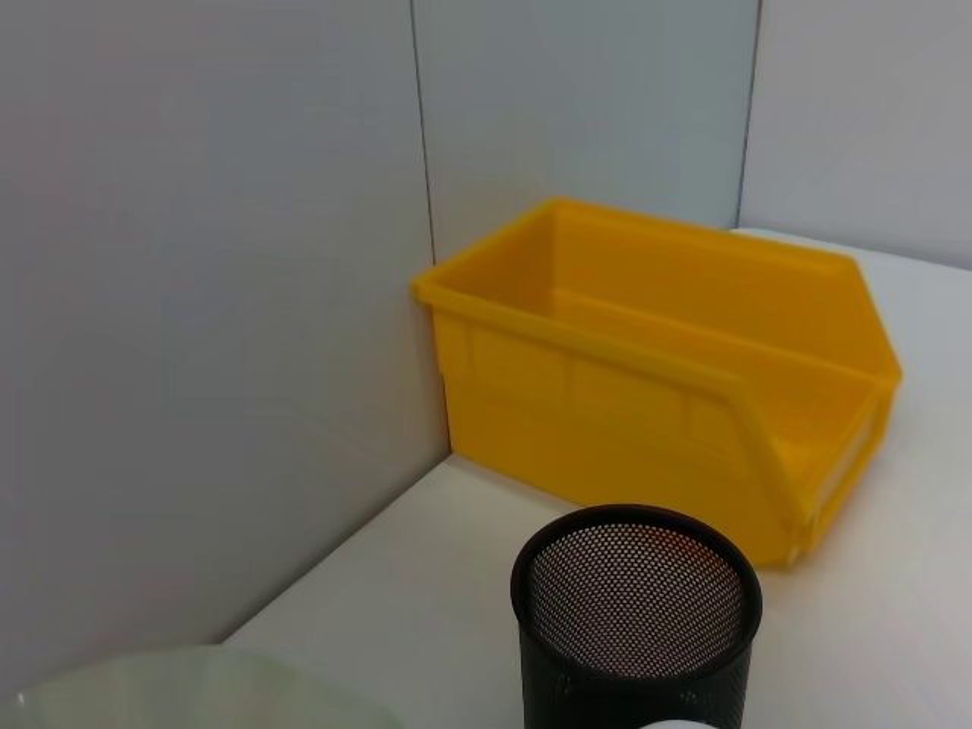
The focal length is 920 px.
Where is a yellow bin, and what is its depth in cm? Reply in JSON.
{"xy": [703, 372], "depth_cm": 39.3}
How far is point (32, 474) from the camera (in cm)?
33.7
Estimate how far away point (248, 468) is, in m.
0.42
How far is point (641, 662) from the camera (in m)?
0.38
